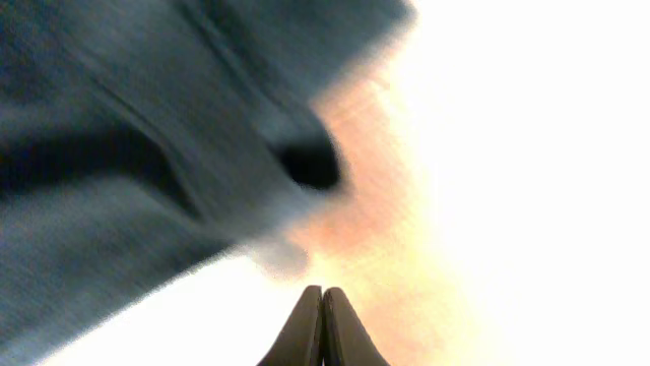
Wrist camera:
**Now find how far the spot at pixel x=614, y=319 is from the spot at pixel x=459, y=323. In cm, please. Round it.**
Approximately 7cm.

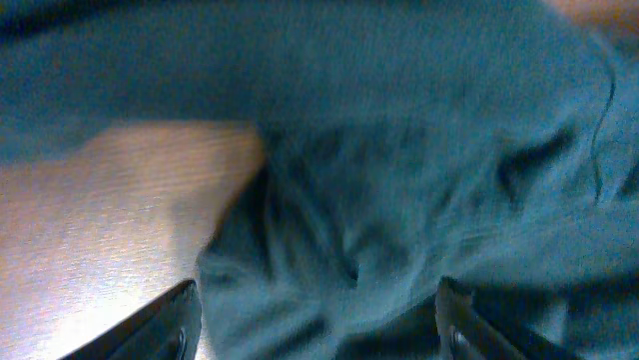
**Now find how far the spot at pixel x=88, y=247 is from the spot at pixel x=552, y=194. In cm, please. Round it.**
Approximately 20cm.

